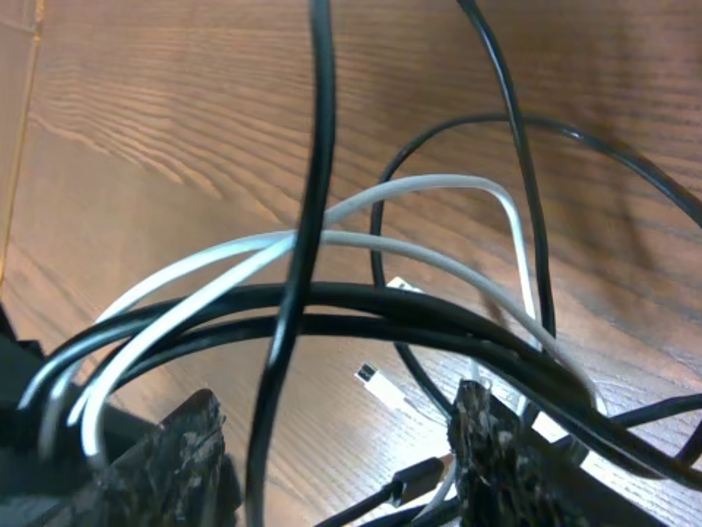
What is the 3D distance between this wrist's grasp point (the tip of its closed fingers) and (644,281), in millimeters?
187

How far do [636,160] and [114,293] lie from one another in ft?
1.613

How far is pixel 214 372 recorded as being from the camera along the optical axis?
40.0cm

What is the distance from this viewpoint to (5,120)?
2.210 ft

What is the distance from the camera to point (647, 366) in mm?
218

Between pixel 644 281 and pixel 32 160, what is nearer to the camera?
pixel 644 281

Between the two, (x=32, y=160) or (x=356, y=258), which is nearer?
(x=356, y=258)

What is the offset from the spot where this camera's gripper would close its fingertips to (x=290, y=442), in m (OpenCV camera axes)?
(-0.039, 0.097, 0.250)

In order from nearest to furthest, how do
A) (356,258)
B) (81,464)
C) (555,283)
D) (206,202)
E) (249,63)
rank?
(81,464), (555,283), (356,258), (249,63), (206,202)

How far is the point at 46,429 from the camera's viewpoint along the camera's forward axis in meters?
0.093

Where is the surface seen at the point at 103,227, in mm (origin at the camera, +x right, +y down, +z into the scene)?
(-287, -41, 530)

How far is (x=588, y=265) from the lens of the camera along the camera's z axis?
233mm

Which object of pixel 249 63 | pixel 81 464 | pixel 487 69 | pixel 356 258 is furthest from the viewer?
pixel 249 63

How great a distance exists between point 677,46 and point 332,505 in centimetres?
32.0

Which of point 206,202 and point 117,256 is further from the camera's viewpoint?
point 117,256

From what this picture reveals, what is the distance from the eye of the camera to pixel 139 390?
0.472 meters

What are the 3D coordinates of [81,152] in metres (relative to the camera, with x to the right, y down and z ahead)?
(-0.338, -0.138, 0.571)

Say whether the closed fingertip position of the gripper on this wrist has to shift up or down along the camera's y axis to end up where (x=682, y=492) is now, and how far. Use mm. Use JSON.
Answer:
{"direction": "down", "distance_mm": 63}

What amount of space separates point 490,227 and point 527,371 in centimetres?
17.4

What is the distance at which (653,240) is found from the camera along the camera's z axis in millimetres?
218

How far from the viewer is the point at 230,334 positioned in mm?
93

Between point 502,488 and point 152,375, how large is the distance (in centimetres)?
45.2

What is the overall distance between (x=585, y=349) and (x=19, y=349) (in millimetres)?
229

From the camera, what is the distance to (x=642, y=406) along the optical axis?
0.713ft

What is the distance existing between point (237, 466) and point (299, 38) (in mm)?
336

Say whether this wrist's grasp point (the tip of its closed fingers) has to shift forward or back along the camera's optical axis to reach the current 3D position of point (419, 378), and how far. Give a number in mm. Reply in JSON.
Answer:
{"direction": "forward", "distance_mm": 171}

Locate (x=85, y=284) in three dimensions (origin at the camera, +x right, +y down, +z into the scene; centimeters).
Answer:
(-32.1, 2.6, 55.2)
